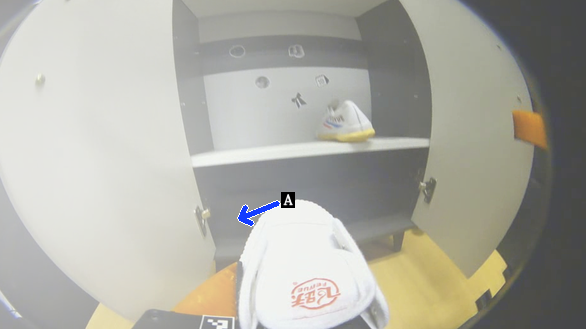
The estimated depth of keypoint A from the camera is 43 cm.
